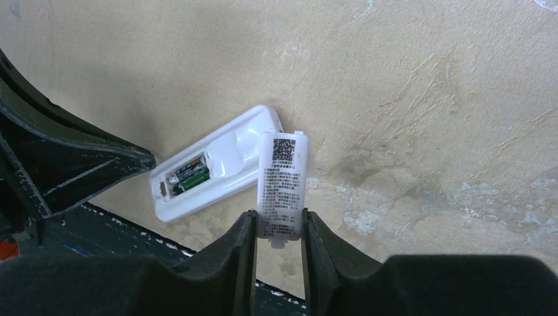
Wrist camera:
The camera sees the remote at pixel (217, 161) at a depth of 21 centimeters.
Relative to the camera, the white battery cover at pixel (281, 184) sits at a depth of 14 centimeters.
